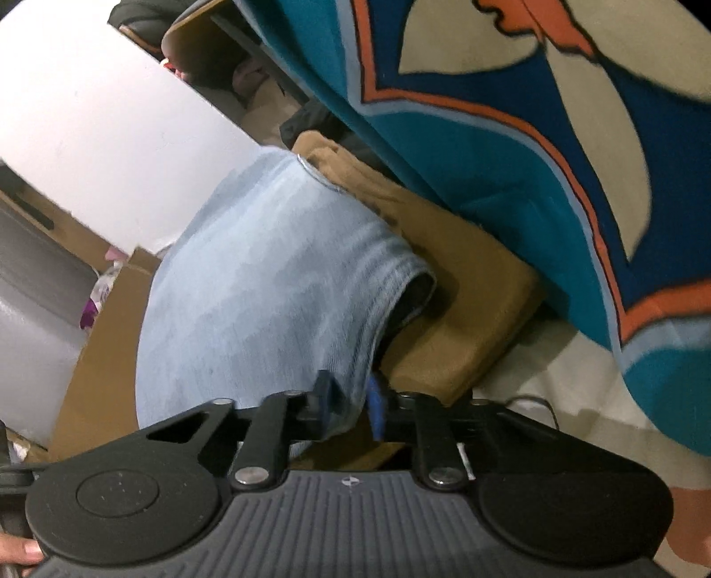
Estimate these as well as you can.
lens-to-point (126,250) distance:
40 cm.
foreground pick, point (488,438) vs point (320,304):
Point (488,438).
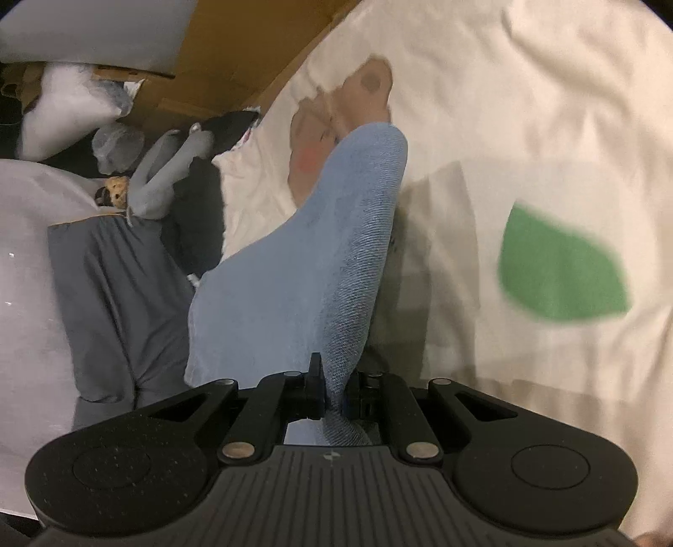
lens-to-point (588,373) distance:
11 cm.
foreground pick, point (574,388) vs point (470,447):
Point (470,447).
